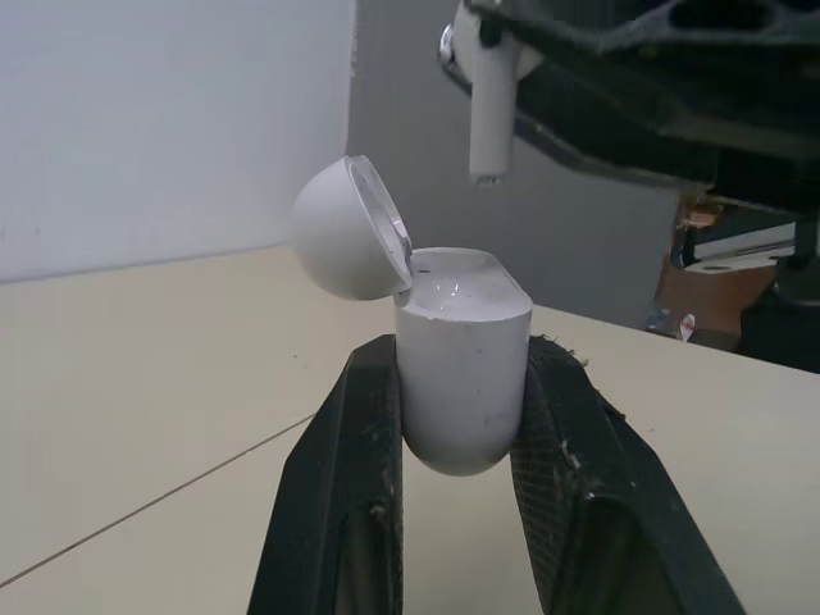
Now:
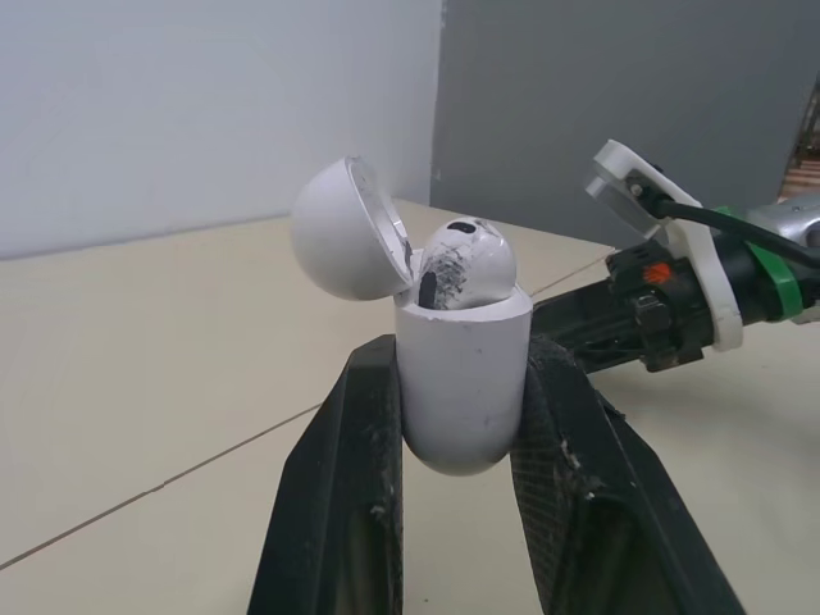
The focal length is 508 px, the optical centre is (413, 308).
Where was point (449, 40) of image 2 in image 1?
[356, 87]
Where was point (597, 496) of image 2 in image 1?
on the gripper
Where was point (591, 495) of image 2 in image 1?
on the gripper
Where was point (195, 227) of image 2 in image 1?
[63, 272]
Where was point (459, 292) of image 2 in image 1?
moved
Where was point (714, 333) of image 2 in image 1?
hidden
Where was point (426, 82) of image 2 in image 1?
[332, 127]
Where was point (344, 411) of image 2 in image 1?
on the gripper
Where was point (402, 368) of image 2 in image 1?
on the gripper
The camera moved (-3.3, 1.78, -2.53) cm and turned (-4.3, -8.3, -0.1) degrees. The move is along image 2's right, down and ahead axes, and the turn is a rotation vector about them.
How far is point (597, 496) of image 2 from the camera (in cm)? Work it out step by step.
In image 1: it moves with the camera, so can't triangulate
Estimated depth ≈ 5.9 cm
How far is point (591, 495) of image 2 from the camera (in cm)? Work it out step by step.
In image 1: it moves with the camera, so can't triangulate
Estimated depth ≈ 5.9 cm
